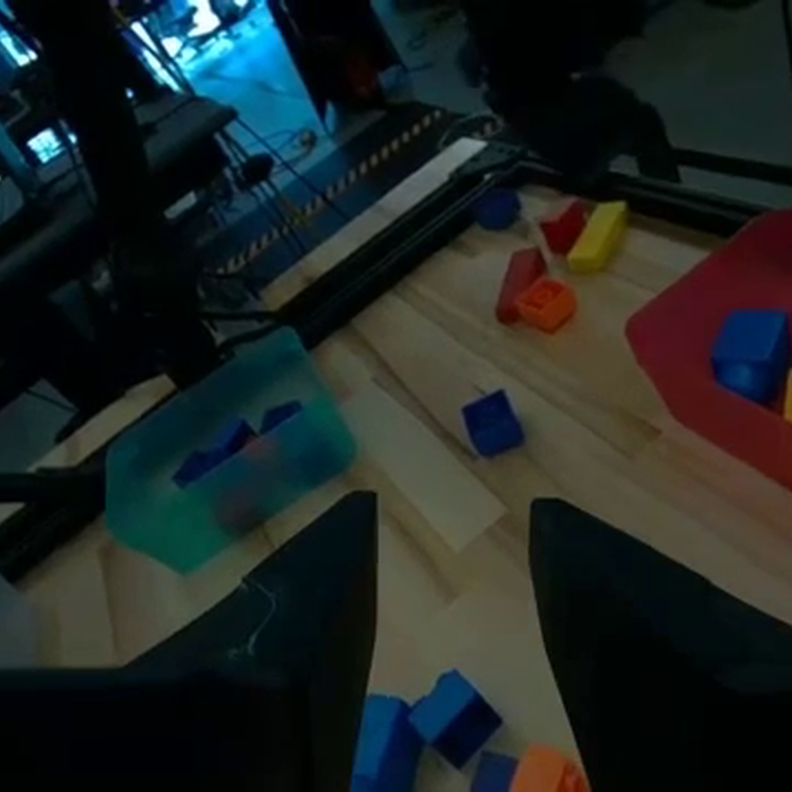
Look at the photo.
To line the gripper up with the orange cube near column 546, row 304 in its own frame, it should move 0.101 m to the right and 0.063 m down.
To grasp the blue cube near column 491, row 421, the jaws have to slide right.
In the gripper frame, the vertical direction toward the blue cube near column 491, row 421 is down.
